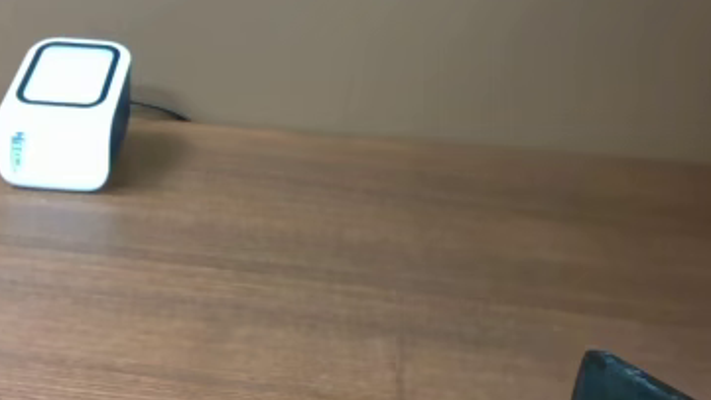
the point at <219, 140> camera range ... 0.595 meters
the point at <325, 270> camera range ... 0.440 meters
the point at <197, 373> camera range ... 0.343 meters
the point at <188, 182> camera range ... 0.519 meters
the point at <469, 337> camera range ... 0.403 meters
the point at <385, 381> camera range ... 0.360 meters
